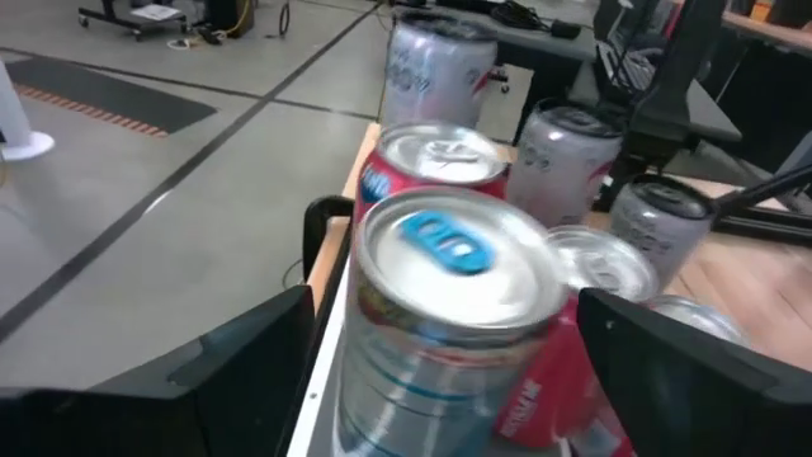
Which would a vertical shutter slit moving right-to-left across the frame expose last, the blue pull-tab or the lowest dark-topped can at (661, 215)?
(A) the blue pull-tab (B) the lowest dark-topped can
A
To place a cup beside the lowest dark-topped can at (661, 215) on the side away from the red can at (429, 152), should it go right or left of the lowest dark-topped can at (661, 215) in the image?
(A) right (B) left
A
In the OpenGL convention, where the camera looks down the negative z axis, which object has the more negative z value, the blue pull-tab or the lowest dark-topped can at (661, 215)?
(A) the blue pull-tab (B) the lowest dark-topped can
B
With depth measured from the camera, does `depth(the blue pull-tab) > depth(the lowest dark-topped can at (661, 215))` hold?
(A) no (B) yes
A
